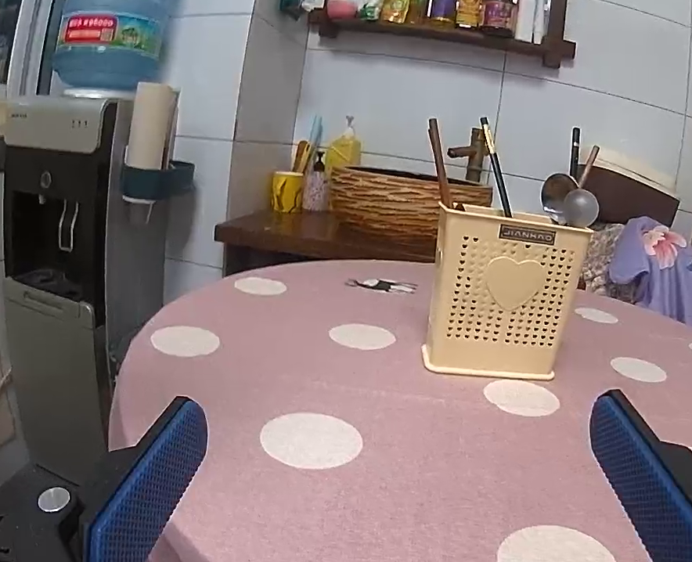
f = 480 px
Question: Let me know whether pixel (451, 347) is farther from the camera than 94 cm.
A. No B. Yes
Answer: A

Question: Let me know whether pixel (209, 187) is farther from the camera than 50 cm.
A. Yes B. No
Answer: A

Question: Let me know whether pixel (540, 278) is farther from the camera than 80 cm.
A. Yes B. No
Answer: B

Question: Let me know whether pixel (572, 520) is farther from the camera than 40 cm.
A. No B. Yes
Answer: A

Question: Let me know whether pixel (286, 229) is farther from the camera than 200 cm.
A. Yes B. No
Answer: B

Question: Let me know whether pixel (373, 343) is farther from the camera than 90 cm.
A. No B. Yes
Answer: A

